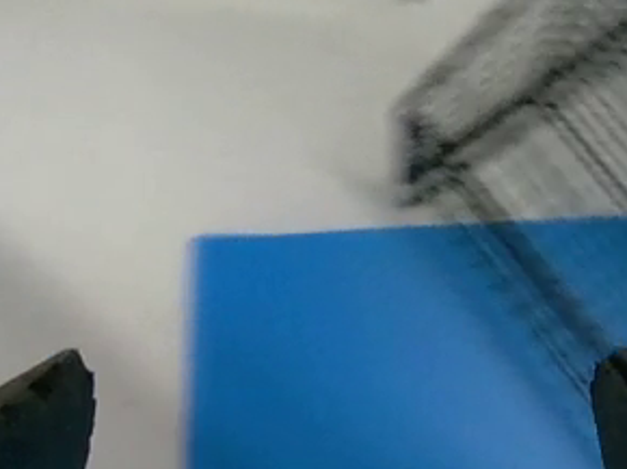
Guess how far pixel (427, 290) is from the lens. roughly 39.8 cm
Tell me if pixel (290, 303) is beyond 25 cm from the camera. yes
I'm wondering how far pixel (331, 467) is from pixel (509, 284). roughly 11.7 cm
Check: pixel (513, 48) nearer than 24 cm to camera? no
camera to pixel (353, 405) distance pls roughly 38.4 cm
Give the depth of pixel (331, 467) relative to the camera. roughly 37.7 cm
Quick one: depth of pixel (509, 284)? roughly 39.5 cm
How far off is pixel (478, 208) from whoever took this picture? roughly 41.1 cm
